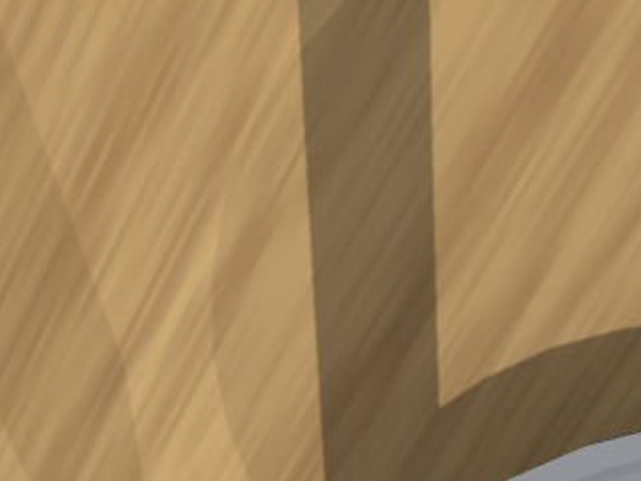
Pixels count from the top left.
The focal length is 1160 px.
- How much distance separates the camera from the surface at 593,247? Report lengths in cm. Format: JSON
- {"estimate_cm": 14.1}
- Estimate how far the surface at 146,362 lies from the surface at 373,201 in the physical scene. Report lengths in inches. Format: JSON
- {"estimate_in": 1.5}
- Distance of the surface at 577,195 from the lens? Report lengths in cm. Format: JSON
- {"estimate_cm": 13.9}
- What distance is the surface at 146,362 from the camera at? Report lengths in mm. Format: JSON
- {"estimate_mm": 155}
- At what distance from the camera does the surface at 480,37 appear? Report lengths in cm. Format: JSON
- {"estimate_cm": 13.6}
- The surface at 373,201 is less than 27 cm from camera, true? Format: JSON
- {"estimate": true}
